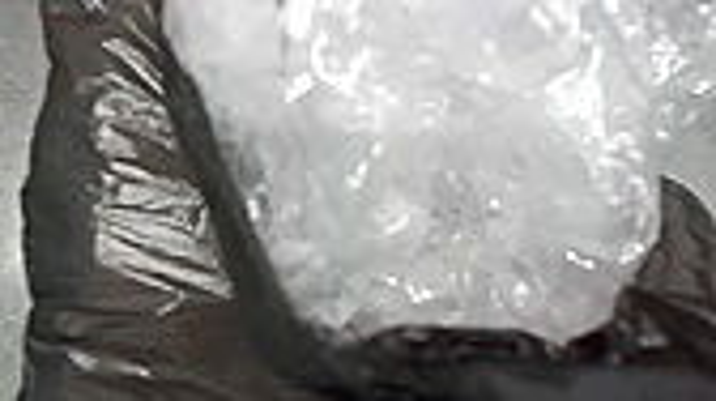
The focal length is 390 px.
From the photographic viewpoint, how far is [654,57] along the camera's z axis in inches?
5.36

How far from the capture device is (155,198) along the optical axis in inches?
6.15

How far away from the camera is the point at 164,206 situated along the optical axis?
15.7 cm

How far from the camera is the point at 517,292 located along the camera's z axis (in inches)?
5.41

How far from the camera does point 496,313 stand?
13.8 cm

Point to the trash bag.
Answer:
(428, 202)
